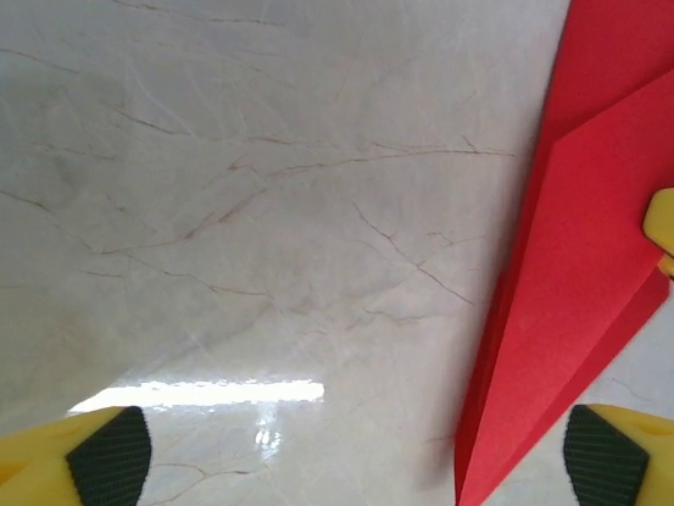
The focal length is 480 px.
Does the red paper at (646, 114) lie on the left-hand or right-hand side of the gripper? right
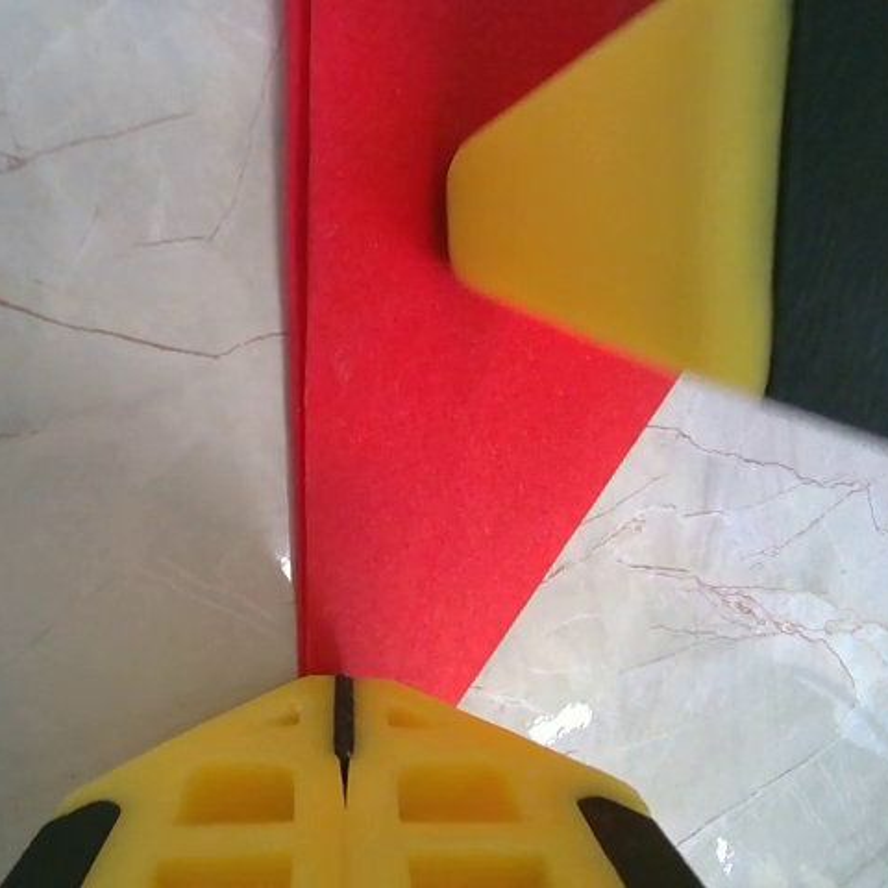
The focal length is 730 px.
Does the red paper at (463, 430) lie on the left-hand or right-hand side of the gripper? right
